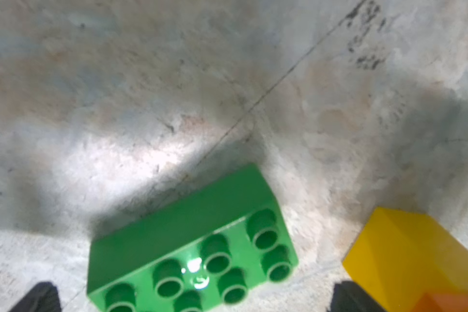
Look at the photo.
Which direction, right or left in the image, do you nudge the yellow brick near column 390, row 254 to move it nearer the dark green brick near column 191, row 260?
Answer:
left
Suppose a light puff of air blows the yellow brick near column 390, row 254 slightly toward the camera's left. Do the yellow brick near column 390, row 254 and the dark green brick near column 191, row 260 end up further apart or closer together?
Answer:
closer together
